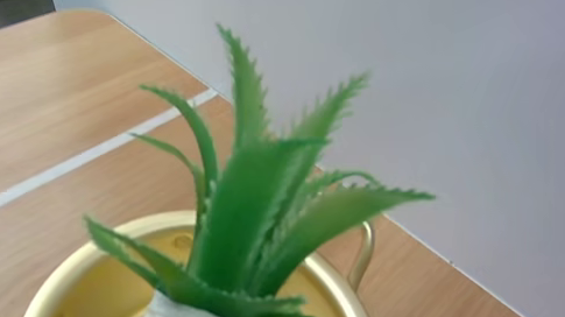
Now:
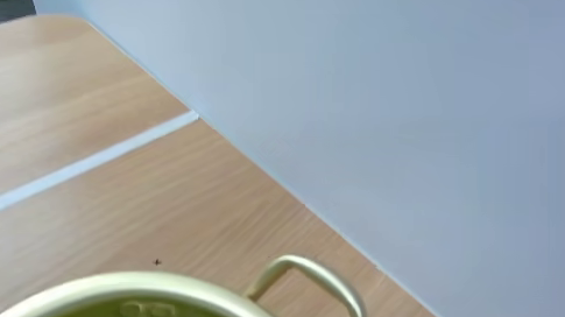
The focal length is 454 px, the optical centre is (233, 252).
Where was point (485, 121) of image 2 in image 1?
[462, 76]
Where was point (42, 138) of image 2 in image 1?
[80, 118]
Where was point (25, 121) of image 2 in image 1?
[63, 105]
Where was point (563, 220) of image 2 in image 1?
[528, 153]
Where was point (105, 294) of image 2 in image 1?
[161, 229]
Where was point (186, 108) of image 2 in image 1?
[205, 87]
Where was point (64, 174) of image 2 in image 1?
[103, 148]
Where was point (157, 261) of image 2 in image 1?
hidden
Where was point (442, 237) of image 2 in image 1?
[433, 180]
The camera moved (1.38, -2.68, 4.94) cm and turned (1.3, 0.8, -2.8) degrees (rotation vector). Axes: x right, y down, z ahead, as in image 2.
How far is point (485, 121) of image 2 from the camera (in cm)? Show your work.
In image 1: (462, 76)
Lens distortion: small
Corrected for the turn = (462, 76) rotated by (-1.3, -0.8, 2.8) degrees = (460, 100)
Disparity in x = 460 − 485 = -25 px
Pixels from centre = 460 − 233 = 227 px
Depth = (focal length × move right − pixels from centre × move ahead) / disparity = (454 × 1.38 − 227 × 4.94) / (-25) = (626.52 − 1121.38) / (-25) = -494.86 / (-25) = 19.8 cm
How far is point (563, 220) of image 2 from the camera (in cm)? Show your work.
In image 1: (528, 153)
Lens distortion: small
Corrected for the turn = (528, 153) rotated by (-1.3, -0.8, 2.8) degrees = (522, 179)
Disparity in x = 522 − 563 = -41 px
Pixels from centre = 522 − 233 = 289 px
Depth = (focal length × move right − pixels from centre × move ahead) / disparity = (454 × 1.38 − 289 × 4.94) / (-41) = (626.52 − 1427.66) / (-41) = -801.14 / (-41) = 19.5 cm
